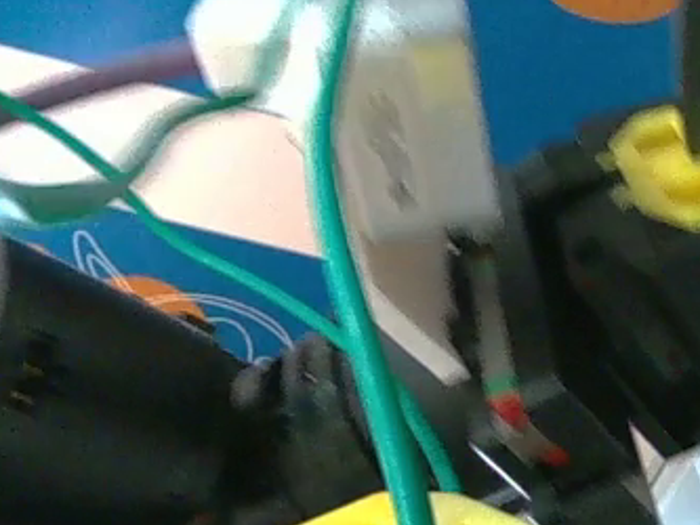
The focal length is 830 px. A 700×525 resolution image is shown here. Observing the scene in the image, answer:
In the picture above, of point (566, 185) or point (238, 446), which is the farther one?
point (238, 446)

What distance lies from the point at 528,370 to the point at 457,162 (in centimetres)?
3.8

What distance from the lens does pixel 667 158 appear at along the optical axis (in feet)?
0.526

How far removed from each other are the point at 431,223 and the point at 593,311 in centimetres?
4.1

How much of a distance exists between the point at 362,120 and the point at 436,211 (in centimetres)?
1.9

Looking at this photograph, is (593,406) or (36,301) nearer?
(593,406)

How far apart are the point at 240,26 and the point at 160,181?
59.4 cm

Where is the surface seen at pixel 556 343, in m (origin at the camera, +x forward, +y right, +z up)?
(0.139, 0.035, -0.014)

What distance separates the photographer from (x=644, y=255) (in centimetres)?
14.4

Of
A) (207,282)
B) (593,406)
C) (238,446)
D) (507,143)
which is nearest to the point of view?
(593,406)

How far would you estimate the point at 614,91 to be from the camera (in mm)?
640

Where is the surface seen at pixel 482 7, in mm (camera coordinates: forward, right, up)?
(619, 101, 195)

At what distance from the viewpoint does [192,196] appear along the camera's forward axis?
0.735 metres

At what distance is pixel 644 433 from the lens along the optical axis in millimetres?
170

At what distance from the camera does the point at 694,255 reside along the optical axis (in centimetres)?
13.8

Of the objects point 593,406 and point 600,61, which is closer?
point 593,406

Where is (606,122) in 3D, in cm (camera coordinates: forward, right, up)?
(17.8, 5.7, 3.1)

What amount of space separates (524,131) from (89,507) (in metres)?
0.559

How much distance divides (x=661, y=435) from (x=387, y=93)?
10.0cm

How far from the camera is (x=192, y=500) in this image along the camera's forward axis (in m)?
0.179

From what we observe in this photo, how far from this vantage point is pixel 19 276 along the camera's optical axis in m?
0.160

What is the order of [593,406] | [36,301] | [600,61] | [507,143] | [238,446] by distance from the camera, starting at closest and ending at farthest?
[593,406] → [36,301] → [238,446] → [600,61] → [507,143]

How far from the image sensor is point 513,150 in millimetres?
675
